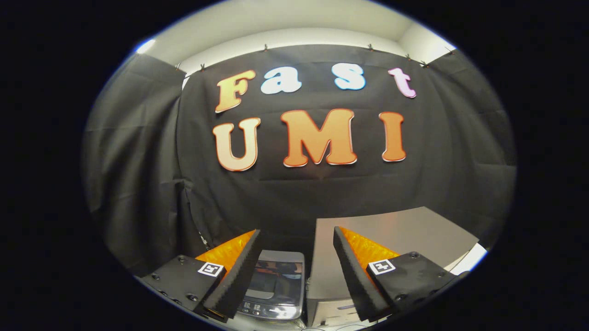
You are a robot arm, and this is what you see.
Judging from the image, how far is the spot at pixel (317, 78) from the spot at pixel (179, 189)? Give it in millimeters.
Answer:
roughly 1140 mm
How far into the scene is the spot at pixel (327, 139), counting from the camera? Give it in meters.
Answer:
roughly 0.712 m
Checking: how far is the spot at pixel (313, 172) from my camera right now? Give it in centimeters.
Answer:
roughly 73.4 cm
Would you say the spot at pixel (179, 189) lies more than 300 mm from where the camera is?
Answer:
yes
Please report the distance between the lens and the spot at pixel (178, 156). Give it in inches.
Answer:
roughly 29.1 in
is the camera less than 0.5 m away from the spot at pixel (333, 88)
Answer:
no
